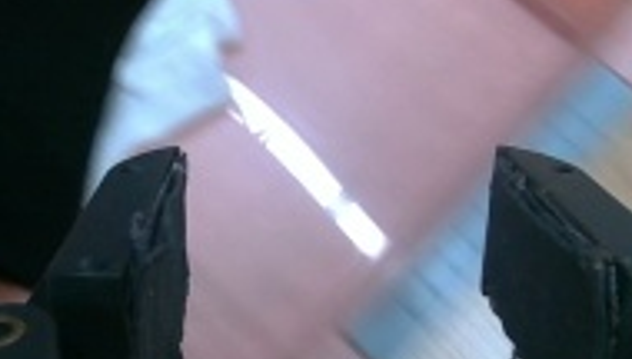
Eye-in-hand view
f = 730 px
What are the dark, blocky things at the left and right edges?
Gripper fingers
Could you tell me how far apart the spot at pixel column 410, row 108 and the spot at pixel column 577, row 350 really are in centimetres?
16.4 cm.
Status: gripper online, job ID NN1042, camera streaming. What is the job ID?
NN1042
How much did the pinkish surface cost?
Can't tell from the photo
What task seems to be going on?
Unclear; perhaps handling a shiny item
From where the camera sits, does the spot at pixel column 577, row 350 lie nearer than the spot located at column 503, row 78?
Yes.
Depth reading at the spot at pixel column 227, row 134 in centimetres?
23.3 cm.
